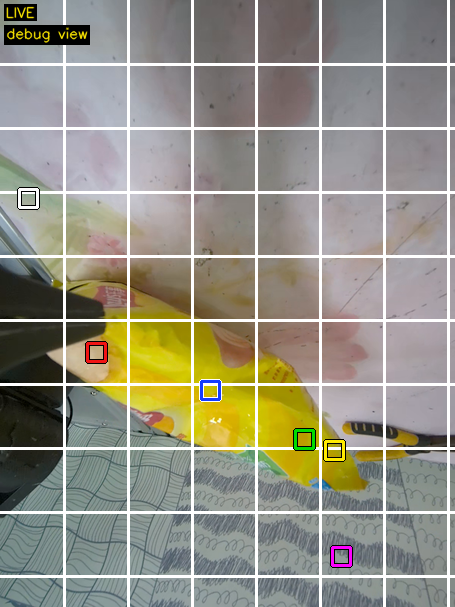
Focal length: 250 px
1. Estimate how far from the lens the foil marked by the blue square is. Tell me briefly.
Approximately 5.2 inches.
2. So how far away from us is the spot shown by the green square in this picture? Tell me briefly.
Roughly 5.4 inches from the viewpoint.
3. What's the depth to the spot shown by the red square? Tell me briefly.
Roughly 4.6 inches.
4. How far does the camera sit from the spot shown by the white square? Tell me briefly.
Around 6.9 inches.
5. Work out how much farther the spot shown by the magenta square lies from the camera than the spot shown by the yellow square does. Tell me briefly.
Close to 8.0 inches.
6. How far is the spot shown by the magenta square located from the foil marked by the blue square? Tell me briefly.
I'd say 16.4 inches.
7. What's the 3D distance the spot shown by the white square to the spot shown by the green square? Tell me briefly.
Roughly 8.7 inches in a straight line.
